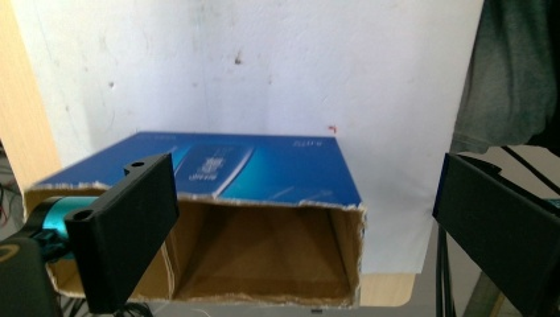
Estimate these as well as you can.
How far does point <345, 200> lie from the point of view of this shot? Answer in a sentence.
In camera coordinates, point <345, 200> has a depth of 20.2 cm.

How far does point <238, 194> lie from the point of view of this shot? Answer in a sentence.
In camera coordinates, point <238, 194> has a depth of 20.4 cm.

How far does point <202, 91> lie from the point of view of this shot? Answer in a sentence.
In camera coordinates, point <202, 91> has a depth of 33.5 cm.

How far does point <275, 254> lie from the point of view of this shot? Answer in a sentence.
In camera coordinates, point <275, 254> has a depth of 28.6 cm.

